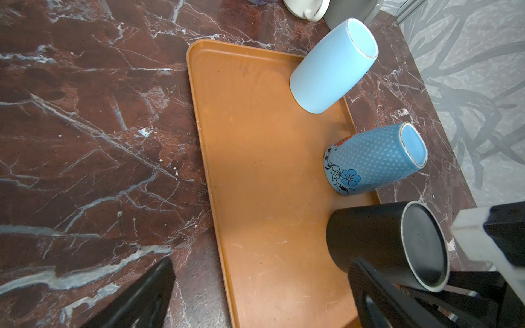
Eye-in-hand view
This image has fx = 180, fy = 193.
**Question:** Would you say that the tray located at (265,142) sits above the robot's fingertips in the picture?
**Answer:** Yes

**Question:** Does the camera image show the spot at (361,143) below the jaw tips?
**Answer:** No

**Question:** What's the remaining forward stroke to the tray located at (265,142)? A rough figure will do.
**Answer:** Around 18 cm

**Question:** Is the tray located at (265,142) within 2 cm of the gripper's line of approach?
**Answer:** Yes

